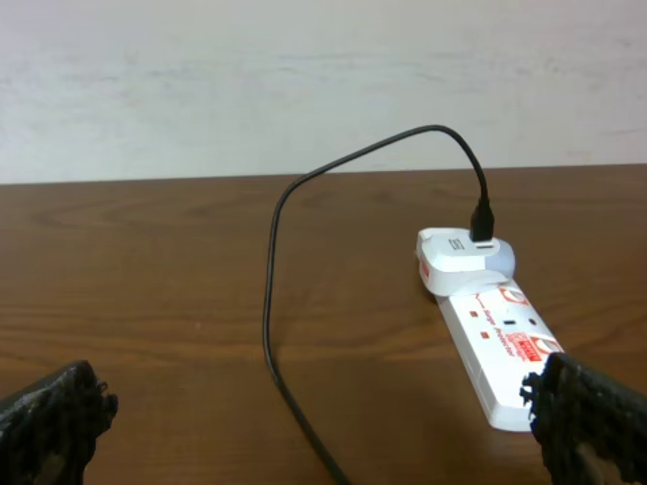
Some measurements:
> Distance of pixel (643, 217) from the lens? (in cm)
It's roughly 49.5 cm from the lens.
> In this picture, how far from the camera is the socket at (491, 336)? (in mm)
The camera is 307 mm from the socket at (491, 336).
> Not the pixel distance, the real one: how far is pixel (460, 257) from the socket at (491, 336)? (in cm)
Close to 6.3 cm.
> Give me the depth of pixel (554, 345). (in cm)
Close to 30.2 cm.
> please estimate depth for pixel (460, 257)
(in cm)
33.9 cm or so.
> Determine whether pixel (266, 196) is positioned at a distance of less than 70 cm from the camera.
yep
